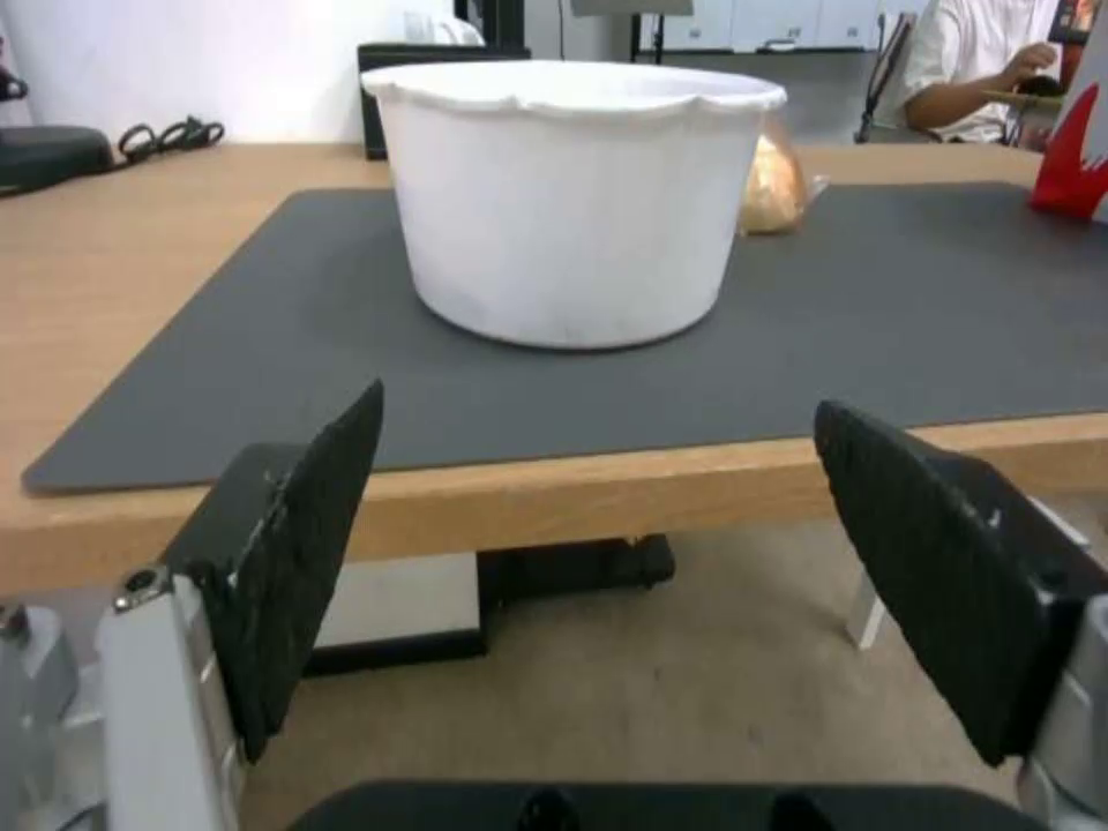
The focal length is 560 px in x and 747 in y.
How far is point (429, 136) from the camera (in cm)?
26.2
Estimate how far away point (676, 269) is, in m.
0.297
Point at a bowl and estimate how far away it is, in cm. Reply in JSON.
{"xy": [571, 195], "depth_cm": 26.0}
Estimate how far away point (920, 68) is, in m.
1.896
